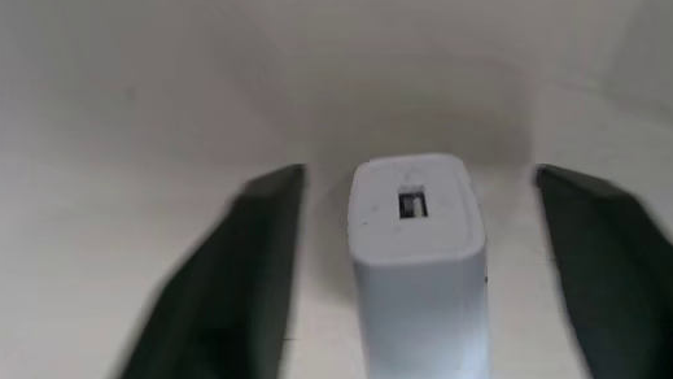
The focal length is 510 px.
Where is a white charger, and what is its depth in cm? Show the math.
Pixel: (416, 270)
Edge pixels: (358, 306), (486, 300)
Size in the image = √((486 - 358)² + (306 - 300)²) = 128 px
Physical size ≈ 2.2 cm
Distance from the camera = focal length · physical size / size in the image = 510 · 2.2 / 128 = 8.8 cm
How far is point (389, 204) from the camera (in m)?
0.09
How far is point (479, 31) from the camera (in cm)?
10.2
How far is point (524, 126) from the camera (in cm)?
10.9
